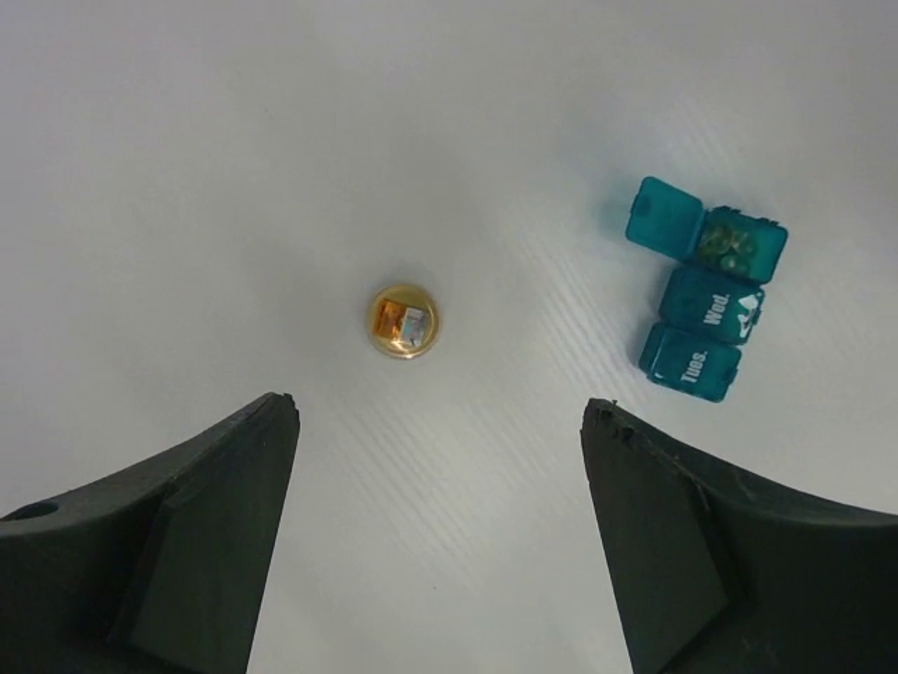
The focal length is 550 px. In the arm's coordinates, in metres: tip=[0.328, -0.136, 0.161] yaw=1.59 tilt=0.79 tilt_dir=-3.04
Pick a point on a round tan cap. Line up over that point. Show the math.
Round tan cap: at (403, 320)
Where the gripper would land: (461, 350)
Gap right in the picture ≈ -0.027 m
Gap up in the picture ≈ 0.017 m
Picture right, in the arm's axes = (cos(yaw), sin(yaw)) = (cos(1.59), sin(1.59)) = (-0.019, 1.000)
Picture up, in the arm's axes = (-sin(yaw), cos(yaw)) = (-1.000, -0.019)
Move = gap right × picture right + gap up × picture up = -0.027 × (-0.019, 1.000) + 0.017 × (-1.000, -0.019) = (-0.016, -0.027) m
New position = tip + move = (0.328, -0.136) + (-0.016, -0.027) = (0.312, -0.163) m
Length of the move = √((-0.016)² + (-0.027)²) = 0.031 m
Lined up to begin with (within 0.02 m)? 0.031 ≥ 0.02, so no
